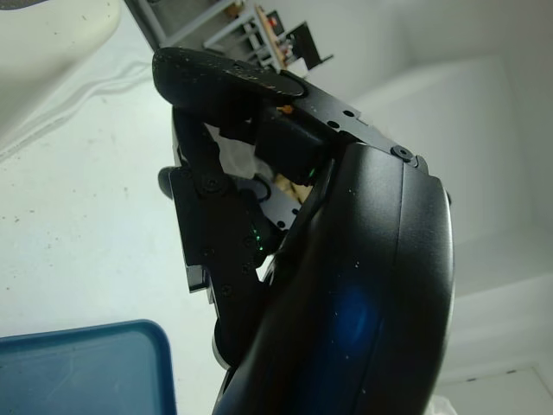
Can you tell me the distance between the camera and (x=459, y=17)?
241.6 centimetres

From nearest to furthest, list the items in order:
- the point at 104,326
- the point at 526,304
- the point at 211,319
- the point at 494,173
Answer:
the point at 104,326
the point at 211,319
the point at 526,304
the point at 494,173

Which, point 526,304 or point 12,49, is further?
point 526,304

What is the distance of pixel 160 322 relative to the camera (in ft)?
0.882

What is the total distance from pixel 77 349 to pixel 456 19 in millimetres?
3514

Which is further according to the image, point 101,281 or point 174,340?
point 174,340

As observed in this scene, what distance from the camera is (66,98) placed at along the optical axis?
0.896 ft

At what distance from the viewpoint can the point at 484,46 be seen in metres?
2.404

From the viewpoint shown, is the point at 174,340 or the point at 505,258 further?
the point at 505,258

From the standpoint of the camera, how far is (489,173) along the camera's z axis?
2649 millimetres

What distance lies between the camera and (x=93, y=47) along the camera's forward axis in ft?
0.352

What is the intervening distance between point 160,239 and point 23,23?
0.263 meters

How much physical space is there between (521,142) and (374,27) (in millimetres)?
1870

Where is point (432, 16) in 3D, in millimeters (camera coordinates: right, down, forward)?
(1620, -1824, 2498)

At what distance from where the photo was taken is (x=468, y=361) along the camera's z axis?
2.641 m

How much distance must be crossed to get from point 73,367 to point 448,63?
3.410 meters

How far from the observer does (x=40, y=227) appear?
20.6 cm

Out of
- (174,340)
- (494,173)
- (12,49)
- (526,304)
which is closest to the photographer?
(12,49)

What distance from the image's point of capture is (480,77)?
8.130ft

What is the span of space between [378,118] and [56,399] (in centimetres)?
320.4

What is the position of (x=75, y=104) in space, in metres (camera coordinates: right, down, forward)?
(-0.209, -0.108, 0.280)

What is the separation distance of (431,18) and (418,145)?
1228 mm

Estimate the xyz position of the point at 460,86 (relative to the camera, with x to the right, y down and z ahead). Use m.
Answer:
(1.927, -1.163, 2.552)
